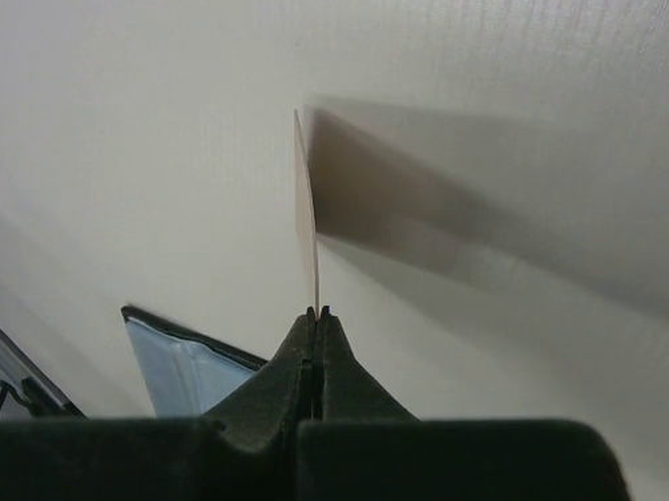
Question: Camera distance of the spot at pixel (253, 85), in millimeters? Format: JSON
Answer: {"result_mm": 203}

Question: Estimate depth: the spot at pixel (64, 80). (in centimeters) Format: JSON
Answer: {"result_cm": 29.9}

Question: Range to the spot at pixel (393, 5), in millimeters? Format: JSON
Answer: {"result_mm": 154}

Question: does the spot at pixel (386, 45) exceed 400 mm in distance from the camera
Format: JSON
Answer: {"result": false}

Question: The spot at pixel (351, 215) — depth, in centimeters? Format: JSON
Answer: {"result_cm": 19.6}

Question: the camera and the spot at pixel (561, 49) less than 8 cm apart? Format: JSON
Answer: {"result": false}

